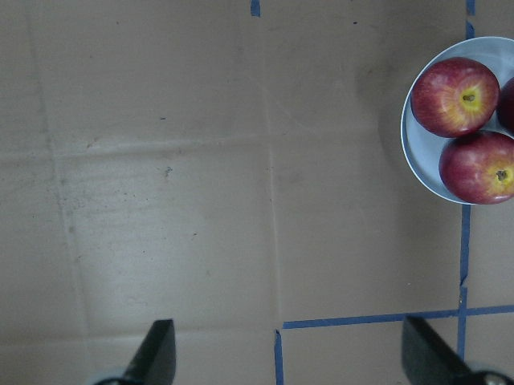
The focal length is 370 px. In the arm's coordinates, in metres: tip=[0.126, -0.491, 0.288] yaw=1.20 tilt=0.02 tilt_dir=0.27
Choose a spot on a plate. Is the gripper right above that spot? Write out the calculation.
Plate: pixel (493, 51)
Where the gripper would land: (268, 213)
Gap right in the image ~ 0.246 m
Gap up in the image ~ 0.177 m
Image right, in the arm's axes = (cos(yaw), sin(yaw)) = (cos(1.20), sin(1.20)) = (0.362, 0.932)
Image up, in the arm's axes = (-sin(yaw), cos(yaw)) = (-0.932, 0.362)
Move = gap right * image right + gap up * image up = 0.246 * (0.362, 0.932) + 0.177 * (-0.932, 0.362) = (-0.076, 0.293) m
New position = tip + move = (0.126, -0.491) + (-0.076, 0.293) = (0.050, -0.198) m
Distance to move = sqrt((-0.076)**2 + 0.293**2) = 0.303 m
Lined up (within 0.02 m)? 0.303 >= 0.02, so no
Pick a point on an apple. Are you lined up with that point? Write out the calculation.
Apple: pixel (455, 94)
Where the gripper would land: (268, 213)
Gap right in the image ~ 0.177 m
Gap up in the image ~ 0.125 m
Image right, in the arm's axes = (cos(yaw), sin(yaw)) = (cos(1.20), sin(1.20)) = (0.362, 0.932)
Image up, in the arm's axes = (-sin(yaw), cos(yaw)) = (-0.932, 0.362)
Move = gap right * image right + gap up * image up = 0.177 * (0.362, 0.932) + 0.125 * (-0.932, 0.362) = (-0.052, 0.210) m
New position = tip + move = (0.126, -0.491) + (-0.052, 0.210) = (0.074, -0.281) m
Distance to move = sqrt((-0.052)**2 + 0.210**2) = 0.216 m
Lined up (within 0.02 m)? 0.216 >= 0.02, so no
